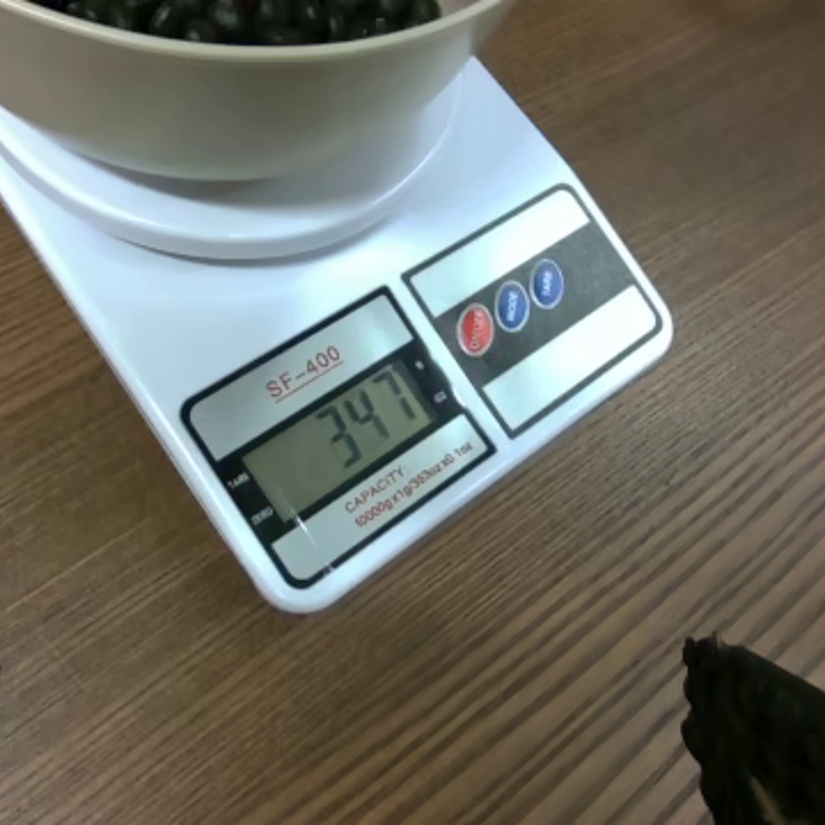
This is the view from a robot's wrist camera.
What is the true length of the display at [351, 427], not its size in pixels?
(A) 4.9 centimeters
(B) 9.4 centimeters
A
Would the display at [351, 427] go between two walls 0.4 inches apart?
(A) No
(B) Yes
A
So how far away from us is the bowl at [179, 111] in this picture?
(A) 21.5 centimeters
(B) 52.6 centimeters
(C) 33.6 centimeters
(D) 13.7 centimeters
D
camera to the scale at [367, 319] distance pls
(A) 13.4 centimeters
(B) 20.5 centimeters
B
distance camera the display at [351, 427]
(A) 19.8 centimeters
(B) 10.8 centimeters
A
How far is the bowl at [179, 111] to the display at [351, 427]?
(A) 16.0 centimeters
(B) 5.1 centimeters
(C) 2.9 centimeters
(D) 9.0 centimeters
D
